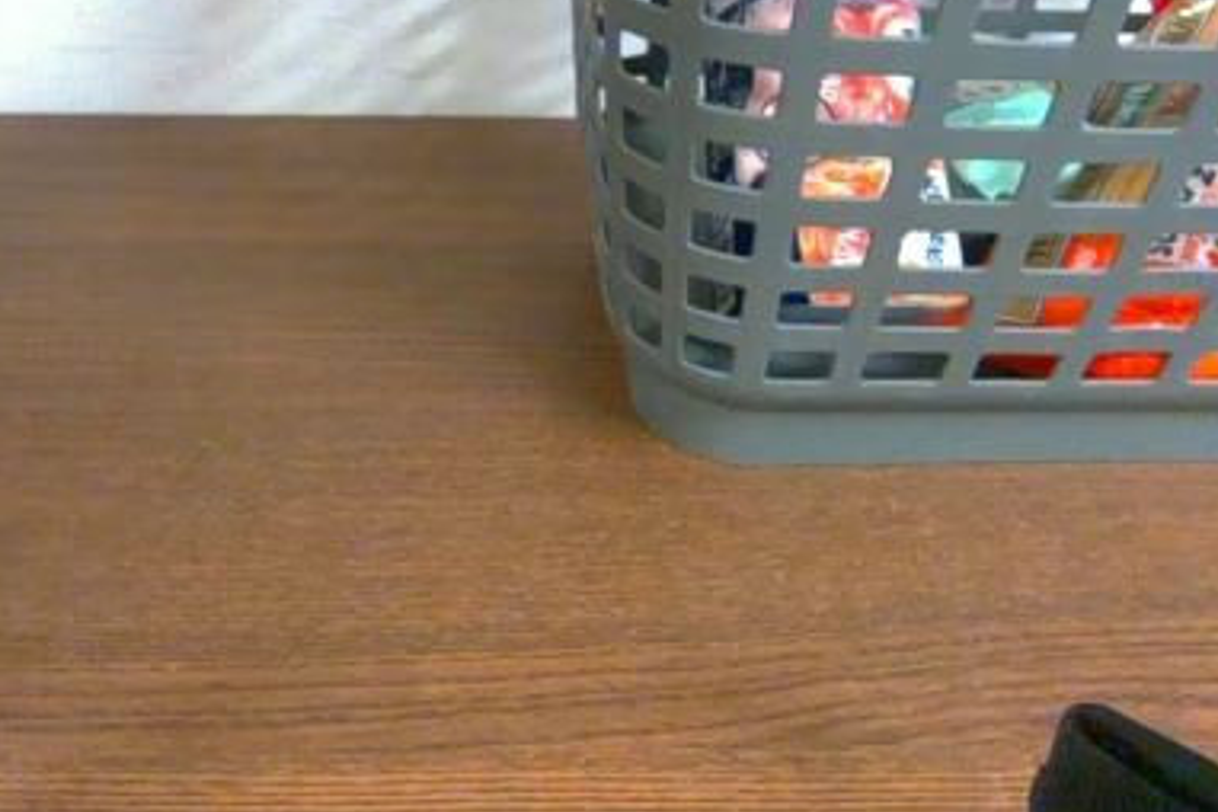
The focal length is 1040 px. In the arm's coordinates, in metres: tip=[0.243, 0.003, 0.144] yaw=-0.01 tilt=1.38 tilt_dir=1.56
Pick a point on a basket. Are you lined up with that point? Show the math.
Basket: pixel (1069, 100)
Spot straight below the gripper: below the image
Offset right in the image ~ 0.135 m
Offset up in the image ~ 0.202 m
Image right, in the arm's axes = (cos(yaw), sin(yaw)) = (cos(-0.01), sin(-0.01)) = (1.000, -0.010)
Image up, in the arm's axes = (-sin(yaw), cos(yaw)) = (0.010, 1.000)
Move = offset right * image right + offset up * image up = 0.135 * (1.000, -0.010) + 0.202 * (0.010, 1.000) = (0.137, 0.201) m
Goal = tip + move = (0.243, 0.003) + (0.137, 0.201) = (0.380, 0.204) m
Distance to move = sqrt(0.137**2 + 0.201**2) = 0.243 m
Lined up (within 0.02 m)? 0.243 >= 0.02, so no
